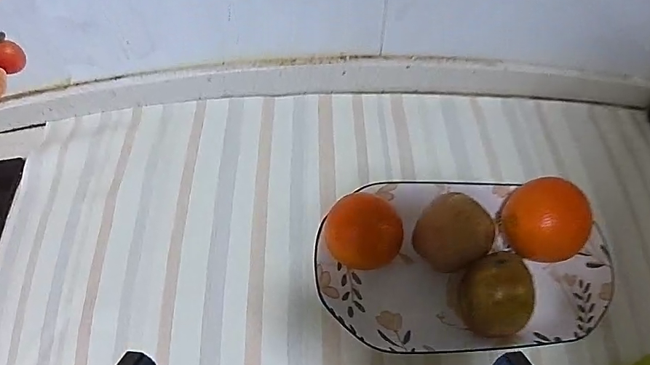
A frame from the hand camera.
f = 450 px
Query: From the camera's view, the space between the darker orange-brown fruit at (x=361, y=230) and the orange at (x=547, y=219) lies on which side of the darker orange-brown fruit at (x=361, y=230), right or left?
A: left B: right
Result: B: right
Query: From the camera's view, a person staring at the darker orange-brown fruit at (x=361, y=230) hears 'look at the orange at (x=547, y=219)'. Which way do they turn, left or right?
A: right B: left
Result: A: right
